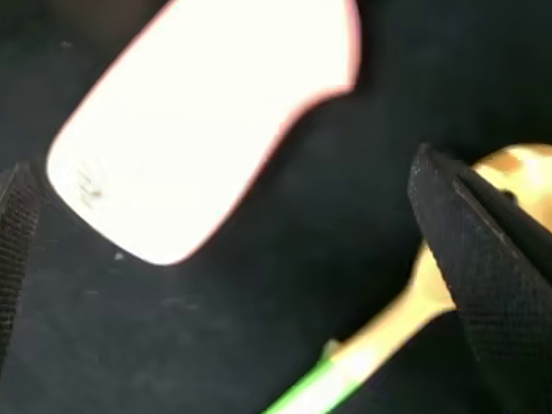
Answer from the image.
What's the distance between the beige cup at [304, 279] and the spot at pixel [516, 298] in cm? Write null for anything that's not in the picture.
null
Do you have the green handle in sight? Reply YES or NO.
YES
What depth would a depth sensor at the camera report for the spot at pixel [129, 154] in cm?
Roughly 13.6 centimetres
